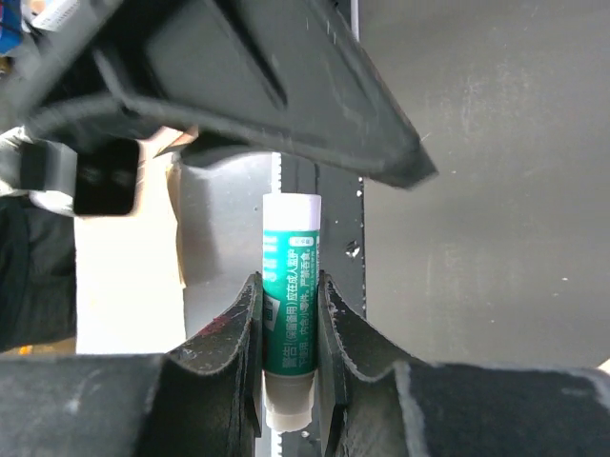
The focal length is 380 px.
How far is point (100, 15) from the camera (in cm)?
11.1
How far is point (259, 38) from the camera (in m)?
0.102
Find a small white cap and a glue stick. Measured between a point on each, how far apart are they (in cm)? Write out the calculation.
Small white cap: at (289, 394), depth ≈ 12.4 cm
Glue stick: at (291, 214), depth ≈ 11.9 cm
Difference in the image plane ≈ 6.0 cm
Depth difference = 12.4 - 11.9 = 0.5 cm
Distance = √(difference in the image plane² + depth difference²) = √(6.0² + 0.5²) = 6.0 cm
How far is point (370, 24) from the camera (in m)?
0.456
